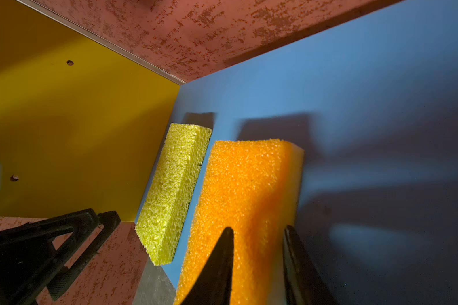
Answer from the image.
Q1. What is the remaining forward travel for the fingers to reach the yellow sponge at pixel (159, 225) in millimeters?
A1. 62

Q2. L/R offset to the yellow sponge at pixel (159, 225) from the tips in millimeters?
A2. 90 left

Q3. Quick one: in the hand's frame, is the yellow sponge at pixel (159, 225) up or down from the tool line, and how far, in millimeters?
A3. 69 down

